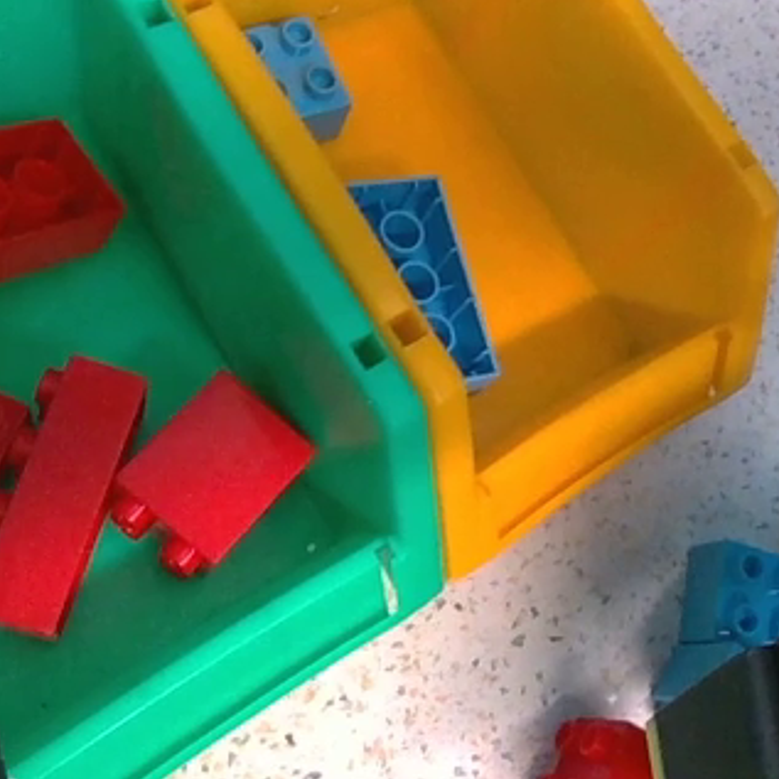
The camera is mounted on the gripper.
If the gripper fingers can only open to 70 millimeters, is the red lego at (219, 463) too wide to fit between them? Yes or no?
No
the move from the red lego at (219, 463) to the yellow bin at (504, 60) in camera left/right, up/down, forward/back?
Right 73 millimeters, up 124 millimeters and forward 71 millimeters
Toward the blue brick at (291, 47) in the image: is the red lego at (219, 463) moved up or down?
Up
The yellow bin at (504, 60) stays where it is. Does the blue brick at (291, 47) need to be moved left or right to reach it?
Right
